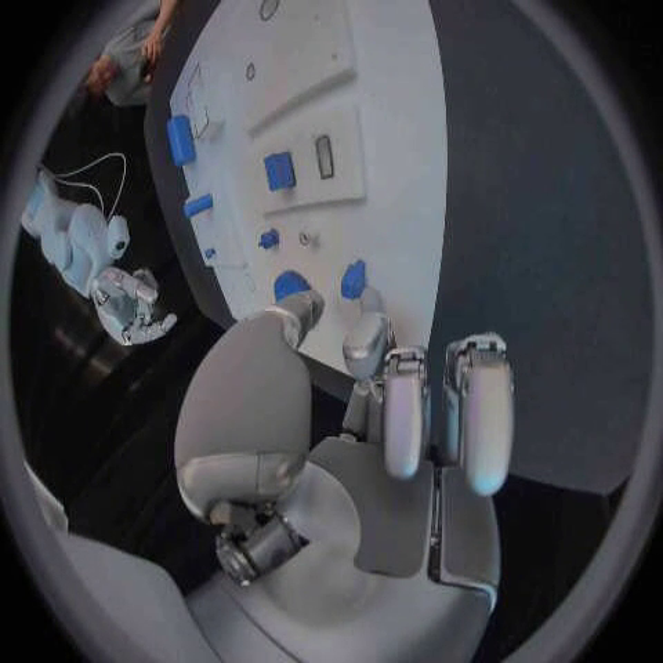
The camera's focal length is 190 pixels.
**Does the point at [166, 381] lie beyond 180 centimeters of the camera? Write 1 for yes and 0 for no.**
0

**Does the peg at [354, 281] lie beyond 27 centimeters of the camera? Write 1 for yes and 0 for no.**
0

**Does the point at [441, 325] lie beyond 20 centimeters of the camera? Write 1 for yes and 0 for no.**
0

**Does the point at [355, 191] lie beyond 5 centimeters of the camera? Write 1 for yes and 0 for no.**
1

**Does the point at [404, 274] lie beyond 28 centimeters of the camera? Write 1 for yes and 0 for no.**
0

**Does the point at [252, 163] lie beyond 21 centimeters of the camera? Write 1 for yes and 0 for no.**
0

